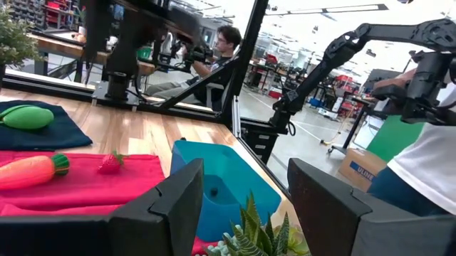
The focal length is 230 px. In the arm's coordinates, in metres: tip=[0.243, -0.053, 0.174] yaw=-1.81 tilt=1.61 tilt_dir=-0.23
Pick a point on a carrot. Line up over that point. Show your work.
Carrot: pixel (27, 173)
Going straight down, the gripper lands: below the image
Error right in the image ≈ -0.238 m
Error up in the image ≈ 0.169 m
Image right, in the arm's axes = (cos(yaw), sin(yaw)) = (cos(-1.81), sin(-1.81)) = (-0.237, -0.972)
Image up, in the arm's axes = (-sin(yaw), cos(yaw)) = (0.972, -0.237)
Move = error right * image right + error up * image up = -0.238 * (-0.237, -0.972) + 0.169 * (0.972, -0.237) = (0.221, 0.191) m
Target = tip + move = (0.243, -0.053) + (0.221, 0.191) = (0.464, 0.138) m
Length of the move = sqrt(0.221^2 + 0.191^2) = 0.292 m
Lined up before the move (within 0.02 m)? 0.292 >= 0.02, so no
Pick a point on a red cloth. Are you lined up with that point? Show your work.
Red cloth: pixel (83, 193)
Going straight down, the gripper lands: below the image
Error right in the image ≈ -0.171 m
Error up in the image ≈ 0.181 m
Image right, in the arm's axes = (cos(yaw), sin(yaw)) = (cos(-1.81), sin(-1.81)) = (-0.237, -0.972)
Image up, in the arm's axes = (-sin(yaw), cos(yaw)) = (0.972, -0.237)
Move = error right * image right + error up * image up = -0.171 * (-0.237, -0.972) + 0.181 * (0.972, -0.237) = (0.216, 0.123) m
Target = tip + move = (0.243, -0.053) + (0.216, 0.123) = (0.459, 0.070) m
Length of the move = sqrt(0.216^2 + 0.123^2) = 0.249 m
Lined up (within 0.02 m)? 0.249 >= 0.02, so no
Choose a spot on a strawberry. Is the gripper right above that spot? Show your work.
Strawberry: pixel (111, 164)
Going straight down, the gripper lands: below the image
Error right in the image ≈ -0.167 m
Error up in the image ≈ 0.253 m
Image right, in the arm's axes = (cos(yaw), sin(yaw)) = (cos(-1.81), sin(-1.81)) = (-0.237, -0.972)
Image up, in the arm's axes = (-sin(yaw), cos(yaw)) = (0.972, -0.237)
Move = error right * image right + error up * image up = -0.167 * (-0.237, -0.972) + 0.253 * (0.972, -0.237) = (0.285, 0.102) m
Target = tip + move = (0.243, -0.053) + (0.285, 0.102) = (0.528, 0.049) m
Length of the move = sqrt(0.285^2 + 0.102^2) = 0.303 m
Lined up (within 0.02 m)? 0.303 >= 0.02, so no
